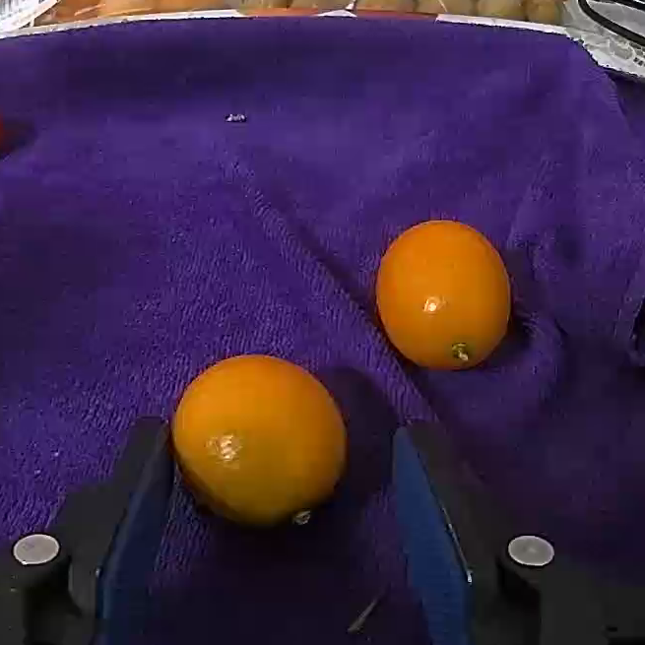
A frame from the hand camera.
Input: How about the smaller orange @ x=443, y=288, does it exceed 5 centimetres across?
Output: no
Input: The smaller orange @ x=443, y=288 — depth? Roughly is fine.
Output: 13 centimetres
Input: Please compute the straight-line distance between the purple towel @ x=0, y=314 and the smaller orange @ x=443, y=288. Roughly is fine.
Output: 12 centimetres
